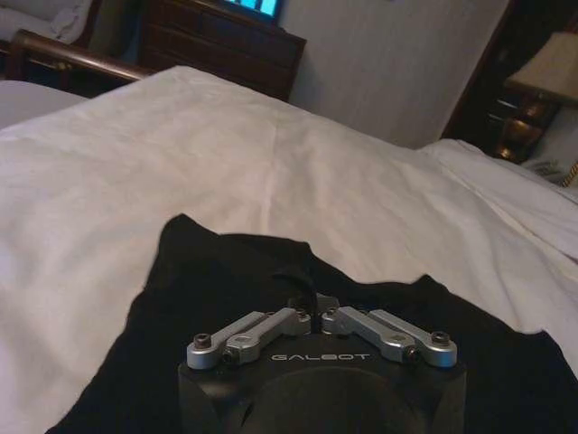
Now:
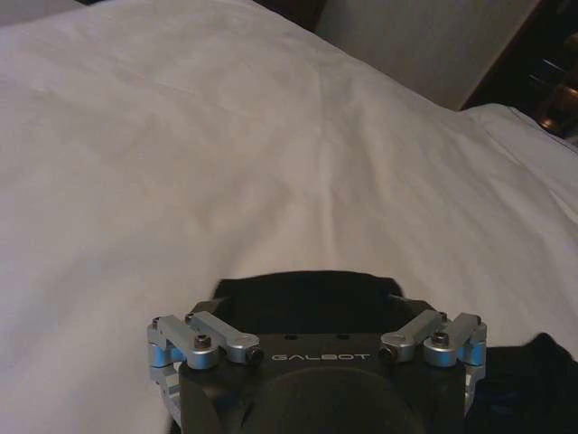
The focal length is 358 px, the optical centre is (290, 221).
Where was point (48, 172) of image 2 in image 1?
[75, 191]
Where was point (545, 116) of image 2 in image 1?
[502, 146]
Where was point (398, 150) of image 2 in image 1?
[339, 176]
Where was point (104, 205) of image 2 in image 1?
[110, 208]
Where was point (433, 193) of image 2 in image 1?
[363, 202]
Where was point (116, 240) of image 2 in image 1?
[118, 225]
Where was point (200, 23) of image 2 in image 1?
[180, 100]
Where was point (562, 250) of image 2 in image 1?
[474, 236]
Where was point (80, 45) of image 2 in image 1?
[90, 122]
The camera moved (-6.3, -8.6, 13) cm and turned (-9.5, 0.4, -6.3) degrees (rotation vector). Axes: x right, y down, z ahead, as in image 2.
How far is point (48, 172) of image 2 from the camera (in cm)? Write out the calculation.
Same point in image 1: (75, 191)
Lens distortion: small
Corrected for the turn = (75, 191) rotated by (9.5, -0.4, 6.3) degrees = (72, 105)
Disparity in y = 105 - 172 = -67 px
Pixels from centre = 105 - 221 = -116 px
Depth = (focal length * move down - pixels from centre * move ahead) / disparity = (358 * (-8.6) - (-116) * 13) / (-67) = (-3078.8 - (-1508)) / (-67) = -1570.8 / (-67) = 23.4 cm
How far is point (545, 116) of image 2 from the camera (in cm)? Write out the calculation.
Same point in image 1: (502, 146)
Lens distortion: small
Corrected for the turn = (502, 146) rotated by (9.5, -0.4, 6.3) degrees = (519, 107)
Disparity in x = 519 - 545 = -26 px
Pixels from centre = 519 - 290 = 229 px
Depth = (focal length * move right - pixels from centre * move ahead) / disparity = (358 * (-6.3) - 229 * 13) / (-26) = (-2255.4 - 2977) / (-26) = -5232.4 / (-26) = 201.2 cm
